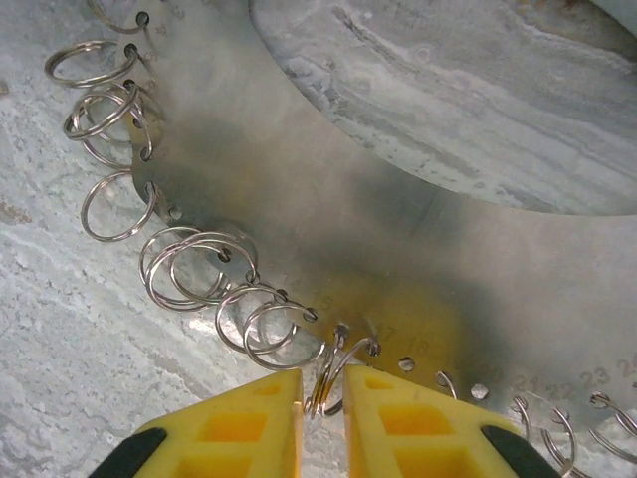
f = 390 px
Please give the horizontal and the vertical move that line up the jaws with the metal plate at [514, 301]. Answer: Right by 2.0 inches and up by 0.6 inches.
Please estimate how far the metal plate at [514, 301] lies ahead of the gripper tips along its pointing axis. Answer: 0.6 inches.
